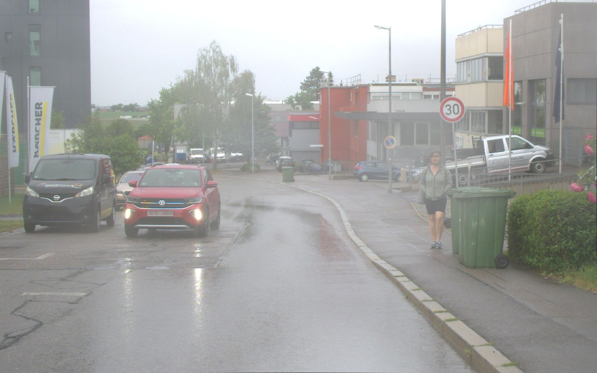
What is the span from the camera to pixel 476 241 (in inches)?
563

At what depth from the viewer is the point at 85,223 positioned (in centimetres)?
2424

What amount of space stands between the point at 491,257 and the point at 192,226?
989 cm

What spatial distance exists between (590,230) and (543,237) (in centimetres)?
78

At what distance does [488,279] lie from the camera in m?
13.0

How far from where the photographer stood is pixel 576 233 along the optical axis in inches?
526

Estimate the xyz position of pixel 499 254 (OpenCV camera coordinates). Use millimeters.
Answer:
(2700, 955, 14205)

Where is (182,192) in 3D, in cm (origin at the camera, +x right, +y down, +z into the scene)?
(-247, 21, 2306)

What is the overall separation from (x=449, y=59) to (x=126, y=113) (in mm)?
34989

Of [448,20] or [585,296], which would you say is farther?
[448,20]

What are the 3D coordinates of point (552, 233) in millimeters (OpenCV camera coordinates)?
(3240, 641, 13489)

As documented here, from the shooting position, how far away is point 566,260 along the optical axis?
43.9 ft

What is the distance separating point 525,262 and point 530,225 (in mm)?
834

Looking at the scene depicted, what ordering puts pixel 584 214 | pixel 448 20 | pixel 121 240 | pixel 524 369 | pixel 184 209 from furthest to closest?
pixel 448 20 → pixel 184 209 → pixel 121 240 → pixel 584 214 → pixel 524 369

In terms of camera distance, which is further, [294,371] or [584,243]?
[584,243]

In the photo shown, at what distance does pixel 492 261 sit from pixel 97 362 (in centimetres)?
732

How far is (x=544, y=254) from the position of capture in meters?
14.1

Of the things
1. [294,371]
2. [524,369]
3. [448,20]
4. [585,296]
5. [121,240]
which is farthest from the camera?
[448,20]

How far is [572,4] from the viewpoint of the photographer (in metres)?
49.8

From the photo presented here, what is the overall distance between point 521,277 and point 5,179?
132ft

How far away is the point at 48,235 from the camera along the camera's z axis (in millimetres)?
22580

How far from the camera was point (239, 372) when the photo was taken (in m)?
7.84

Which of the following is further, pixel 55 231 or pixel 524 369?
pixel 55 231
